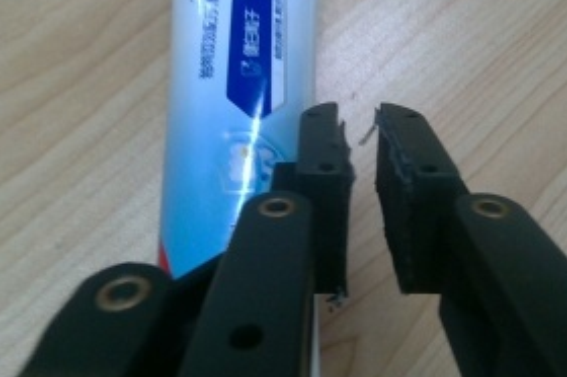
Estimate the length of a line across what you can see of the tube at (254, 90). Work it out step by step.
Physical size ≈ 3.7 cm
Edge pixels: (171, 87), (311, 93)
Size in the image = √((311 − 171)² + (93 − 87)²) = 140 px
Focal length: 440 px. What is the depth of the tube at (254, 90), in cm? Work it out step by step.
Distance from the camera = focal length × physical size ÷ size in the image = 440 × 3.7 ÷ 140 = 11.6 cm
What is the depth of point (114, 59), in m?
0.141
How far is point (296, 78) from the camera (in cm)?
11.6
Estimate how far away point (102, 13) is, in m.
0.145
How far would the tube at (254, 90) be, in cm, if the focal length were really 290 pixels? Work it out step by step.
Distance from the camera = focal length × physical size ÷ size in the image = 290 × 3.7 ÷ 140 = 7.7 cm
